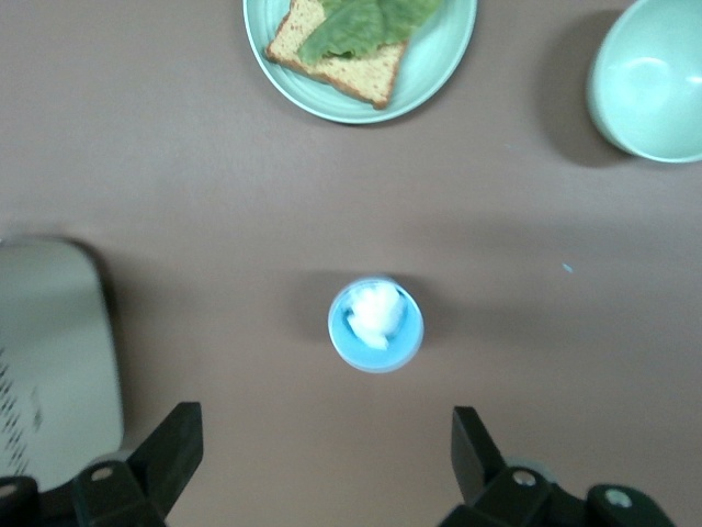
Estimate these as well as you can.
The depth at pixel <417, 113> is thirty-nine centimetres.
From the viewpoint of this photo, pixel <131, 334> is forty-five centimetres away.
Pixel <430, 228> lies at roughly forty-one centimetres from the camera.
Pixel <466, 41> lies at roughly thirty-six centimetres from the camera.
From the lens, pixel <533, 81> is about thirty-eight centimetres away.
